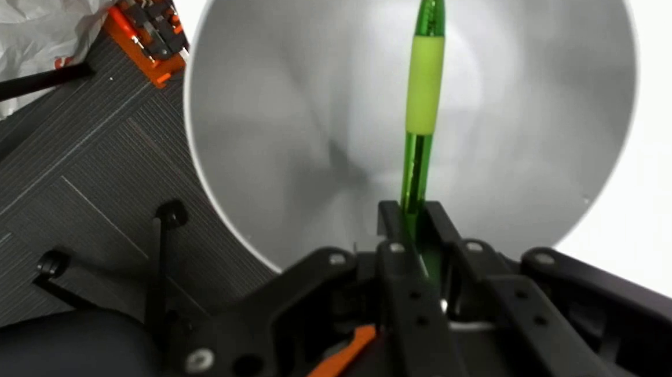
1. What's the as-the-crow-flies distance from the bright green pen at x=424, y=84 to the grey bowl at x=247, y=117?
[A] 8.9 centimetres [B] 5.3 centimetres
[A] 8.9 centimetres
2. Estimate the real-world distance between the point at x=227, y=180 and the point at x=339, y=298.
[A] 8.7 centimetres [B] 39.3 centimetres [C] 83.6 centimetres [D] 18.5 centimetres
[A] 8.7 centimetres
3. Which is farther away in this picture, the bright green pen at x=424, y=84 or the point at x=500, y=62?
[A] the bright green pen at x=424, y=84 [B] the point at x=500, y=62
[B] the point at x=500, y=62
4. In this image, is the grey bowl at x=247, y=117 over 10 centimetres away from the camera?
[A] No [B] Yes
[B] Yes
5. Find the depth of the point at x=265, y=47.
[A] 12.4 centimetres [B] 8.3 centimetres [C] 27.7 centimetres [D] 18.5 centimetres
[D] 18.5 centimetres
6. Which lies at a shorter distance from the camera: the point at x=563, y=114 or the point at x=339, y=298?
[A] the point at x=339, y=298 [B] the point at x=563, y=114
[A] the point at x=339, y=298
